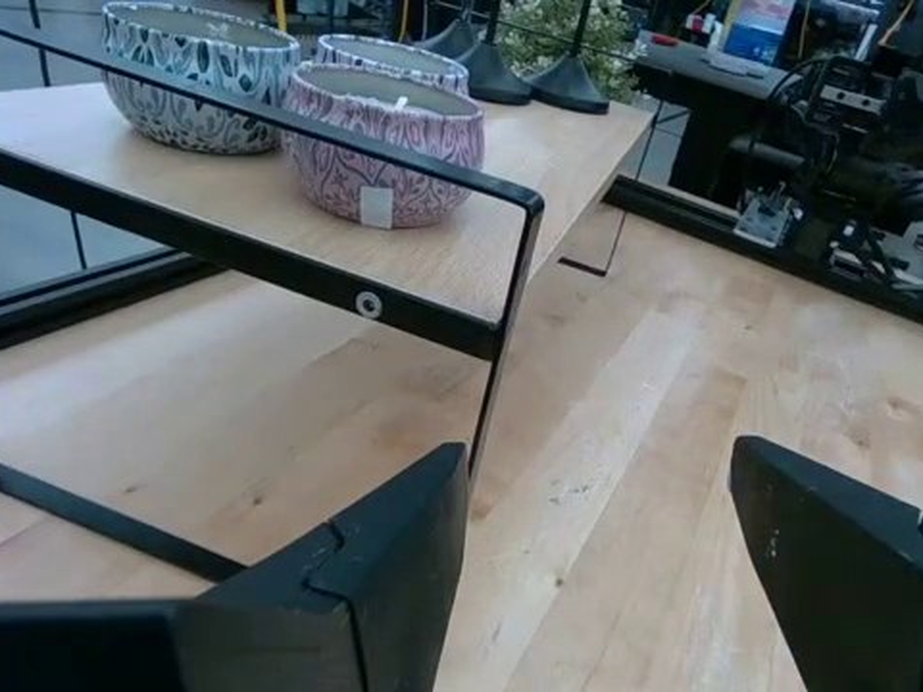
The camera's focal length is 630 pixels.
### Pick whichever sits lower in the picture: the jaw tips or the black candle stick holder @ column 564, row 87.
the jaw tips

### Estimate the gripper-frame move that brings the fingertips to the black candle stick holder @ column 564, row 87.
right by 7 mm, up by 81 mm and forward by 366 mm

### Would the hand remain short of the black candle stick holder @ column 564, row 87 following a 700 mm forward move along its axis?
no

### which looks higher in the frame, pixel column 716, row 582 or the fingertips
the fingertips

